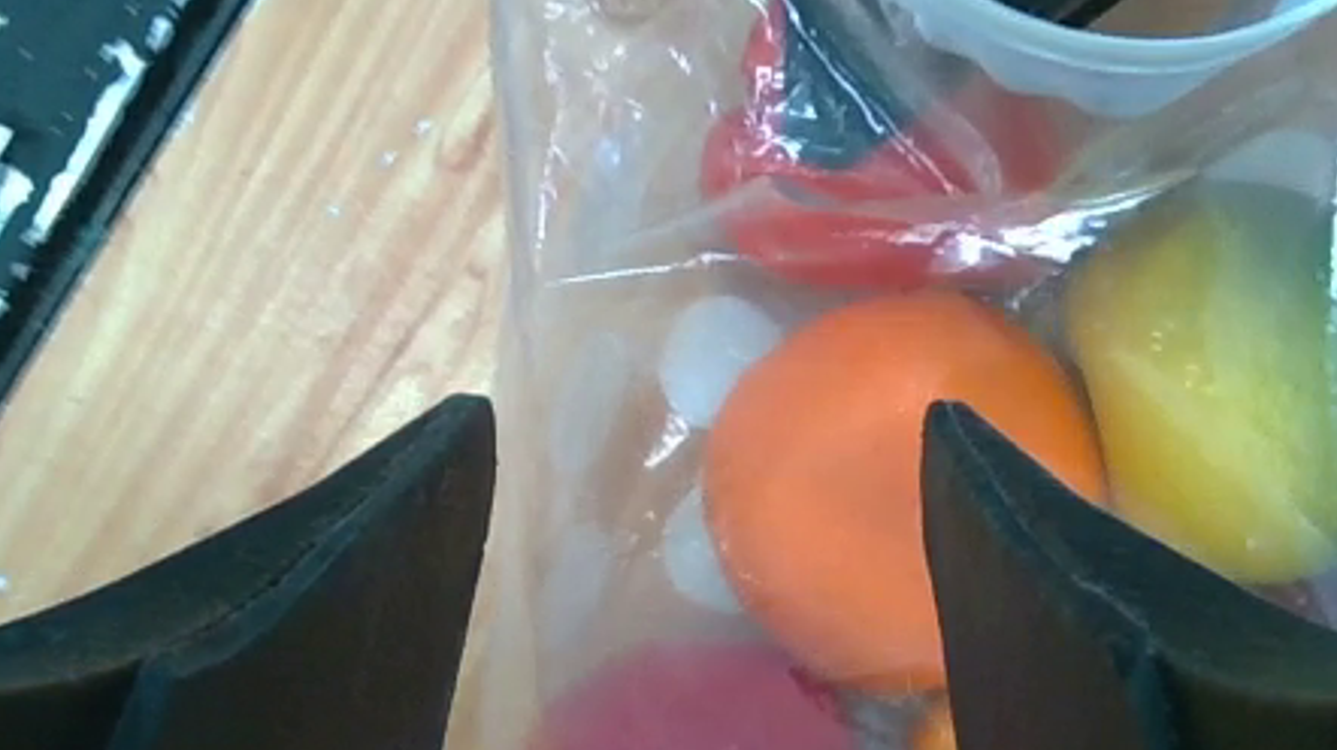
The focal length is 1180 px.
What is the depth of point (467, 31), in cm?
26.2
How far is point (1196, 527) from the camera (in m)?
0.206
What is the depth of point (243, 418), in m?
0.261
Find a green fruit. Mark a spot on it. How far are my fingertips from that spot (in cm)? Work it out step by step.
Where the fingertips would meet: at (702, 431), depth ≈ 14.9 cm
Green fruit: at (1235, 322), depth ≈ 20.4 cm
Ahead = object depth - fingertip depth = 20.4 - 14.9 = 5.5 cm
Right of the fingertips ≈ 9.0 cm
Down from the fingertips ≈ -1.2 cm
Straight-line distance = sqrt(ahead^2 + right^2 + down^2) = sqrt(5.5^2 + 9.0^2 + (-1.2)^2) = 10.6 cm
